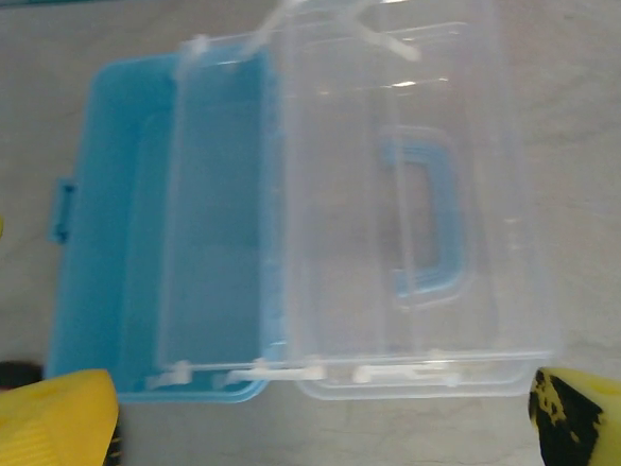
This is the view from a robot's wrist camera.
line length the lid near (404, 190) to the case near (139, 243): 23.4 cm.
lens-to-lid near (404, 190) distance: 34.7 cm.
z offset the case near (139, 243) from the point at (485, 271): 4.9 cm.
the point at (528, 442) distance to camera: 28.1 cm.
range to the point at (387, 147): 36.1 cm.
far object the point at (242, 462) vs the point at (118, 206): The point at (118, 206).
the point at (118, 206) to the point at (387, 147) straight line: 23.7 cm.
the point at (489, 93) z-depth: 36.0 cm.
